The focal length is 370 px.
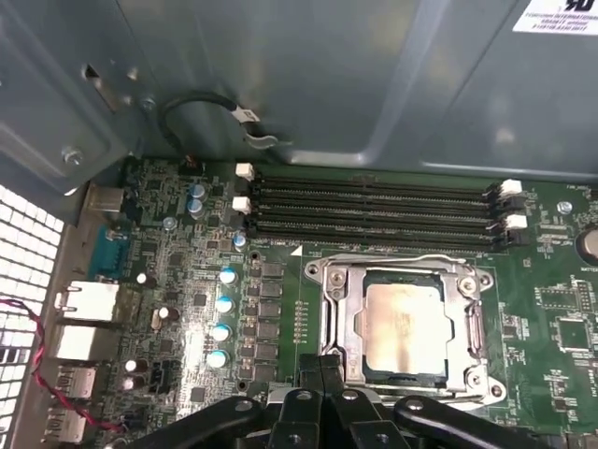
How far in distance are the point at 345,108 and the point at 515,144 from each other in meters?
0.093

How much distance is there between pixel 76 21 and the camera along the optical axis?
121 mm

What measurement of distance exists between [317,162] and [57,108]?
5.31 inches

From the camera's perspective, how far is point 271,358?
18.3cm

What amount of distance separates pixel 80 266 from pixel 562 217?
0.264m

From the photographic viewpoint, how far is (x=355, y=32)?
13.4 centimetres

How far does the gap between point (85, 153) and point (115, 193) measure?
39mm

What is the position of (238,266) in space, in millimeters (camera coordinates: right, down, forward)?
(-31, 20, 202)

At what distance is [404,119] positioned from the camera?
0.178 m

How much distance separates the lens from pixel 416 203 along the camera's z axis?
0.213 meters

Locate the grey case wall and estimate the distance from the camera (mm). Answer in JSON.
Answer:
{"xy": [281, 76], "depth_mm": 159}

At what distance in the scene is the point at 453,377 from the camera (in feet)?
0.587

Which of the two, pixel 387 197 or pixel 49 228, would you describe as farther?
pixel 387 197

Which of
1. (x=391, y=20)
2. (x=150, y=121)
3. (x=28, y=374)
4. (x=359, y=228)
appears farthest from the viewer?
(x=359, y=228)

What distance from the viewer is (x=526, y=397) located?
7.21 inches

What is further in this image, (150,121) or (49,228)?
(150,121)

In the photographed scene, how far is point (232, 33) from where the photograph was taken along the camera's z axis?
13.8 centimetres

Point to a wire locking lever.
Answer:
(402, 259)

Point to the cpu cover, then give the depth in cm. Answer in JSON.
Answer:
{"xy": [341, 313], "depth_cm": 18.9}

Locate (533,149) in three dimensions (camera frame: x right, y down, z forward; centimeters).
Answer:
(12.5, -4.2, 19.5)
